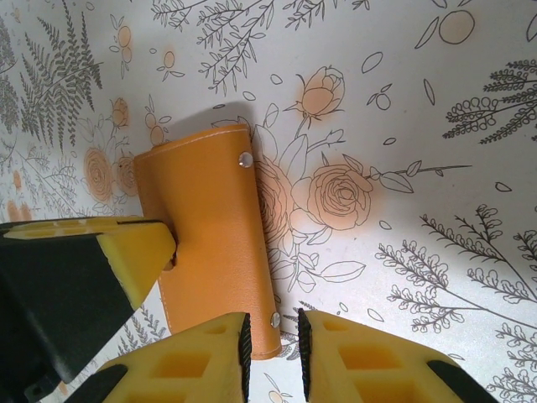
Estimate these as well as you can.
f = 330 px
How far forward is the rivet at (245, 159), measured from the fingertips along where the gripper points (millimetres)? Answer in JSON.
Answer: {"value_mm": 64}
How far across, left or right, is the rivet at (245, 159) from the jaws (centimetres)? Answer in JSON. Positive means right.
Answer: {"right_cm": -1.1}
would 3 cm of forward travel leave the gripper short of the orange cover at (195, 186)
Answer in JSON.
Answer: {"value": true}
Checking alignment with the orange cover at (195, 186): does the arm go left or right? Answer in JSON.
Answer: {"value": "left"}
